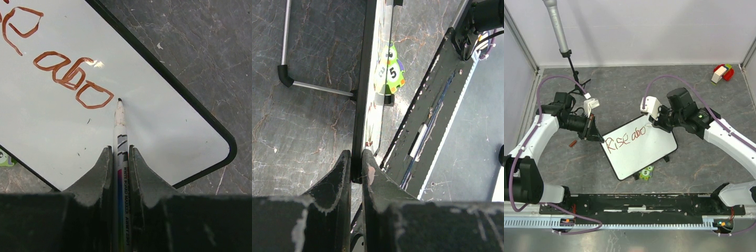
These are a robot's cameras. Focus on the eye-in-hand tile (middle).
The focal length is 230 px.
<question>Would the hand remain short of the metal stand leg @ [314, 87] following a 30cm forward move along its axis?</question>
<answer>No.</answer>
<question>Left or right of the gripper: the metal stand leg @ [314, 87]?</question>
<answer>Should be left.</answer>
